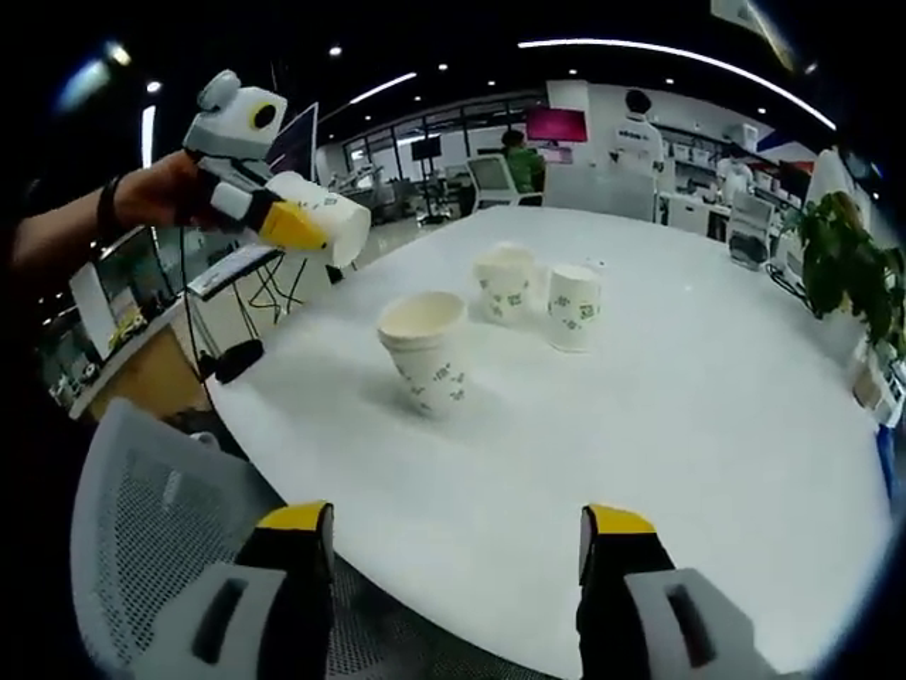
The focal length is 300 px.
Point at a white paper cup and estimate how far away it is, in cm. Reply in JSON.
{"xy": [504, 269], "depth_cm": 32.5}
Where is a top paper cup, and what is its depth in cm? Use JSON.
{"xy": [416, 322], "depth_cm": 24.1}
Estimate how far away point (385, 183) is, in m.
4.45
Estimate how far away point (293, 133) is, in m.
0.40
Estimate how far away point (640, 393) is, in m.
0.26
